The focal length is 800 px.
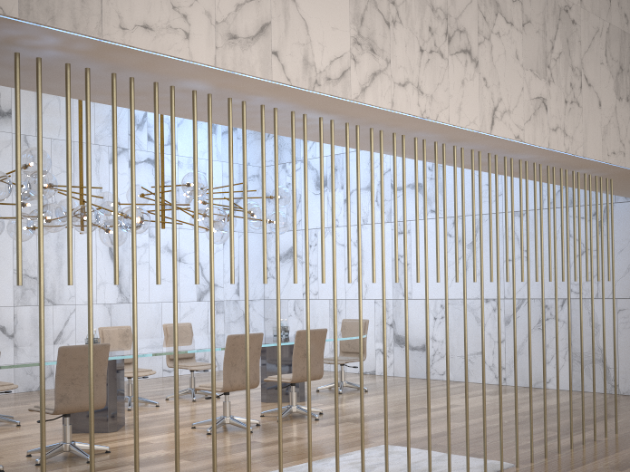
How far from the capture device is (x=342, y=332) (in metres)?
10.8

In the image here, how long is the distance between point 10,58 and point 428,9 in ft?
8.86

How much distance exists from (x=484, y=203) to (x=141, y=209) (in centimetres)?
571

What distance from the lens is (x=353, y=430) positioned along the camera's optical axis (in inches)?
316

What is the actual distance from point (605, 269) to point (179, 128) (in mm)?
7252

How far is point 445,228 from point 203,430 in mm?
3744

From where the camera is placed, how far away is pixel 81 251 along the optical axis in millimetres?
12239

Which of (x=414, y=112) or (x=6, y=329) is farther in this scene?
(x=6, y=329)

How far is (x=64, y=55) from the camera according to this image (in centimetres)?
362

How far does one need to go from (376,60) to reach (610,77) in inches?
133

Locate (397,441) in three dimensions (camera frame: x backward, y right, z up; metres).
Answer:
(-7.43, 0.77, -1.92)

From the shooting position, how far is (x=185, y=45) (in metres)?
3.73

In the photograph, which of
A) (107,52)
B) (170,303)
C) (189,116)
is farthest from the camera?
(170,303)

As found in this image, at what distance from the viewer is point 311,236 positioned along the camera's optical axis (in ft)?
46.9

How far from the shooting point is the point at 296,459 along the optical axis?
667 centimetres

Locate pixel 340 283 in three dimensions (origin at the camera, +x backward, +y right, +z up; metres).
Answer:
(-13.81, 0.43, -0.81)

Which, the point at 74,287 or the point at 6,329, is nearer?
the point at 6,329

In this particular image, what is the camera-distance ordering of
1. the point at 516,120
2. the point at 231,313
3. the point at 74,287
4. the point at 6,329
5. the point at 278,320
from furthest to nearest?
1. the point at 231,313
2. the point at 74,287
3. the point at 6,329
4. the point at 516,120
5. the point at 278,320

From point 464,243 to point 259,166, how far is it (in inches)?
378

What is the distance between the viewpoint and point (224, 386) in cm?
790

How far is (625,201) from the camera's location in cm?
1058

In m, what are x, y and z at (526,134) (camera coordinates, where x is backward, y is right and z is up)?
(-6.10, 1.57, 0.75)

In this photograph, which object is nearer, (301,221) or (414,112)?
(414,112)
